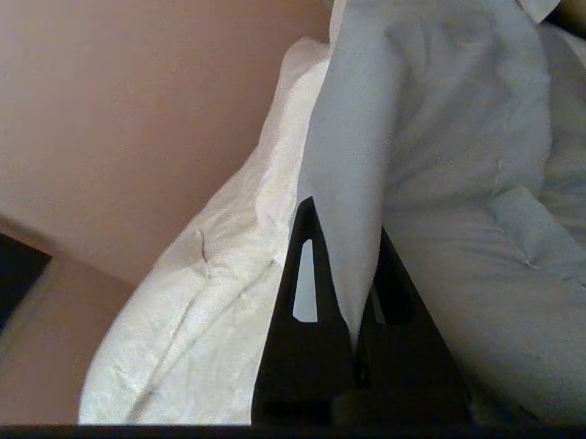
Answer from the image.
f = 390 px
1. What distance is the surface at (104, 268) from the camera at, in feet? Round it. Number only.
9
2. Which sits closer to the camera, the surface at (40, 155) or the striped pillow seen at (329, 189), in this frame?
Not found
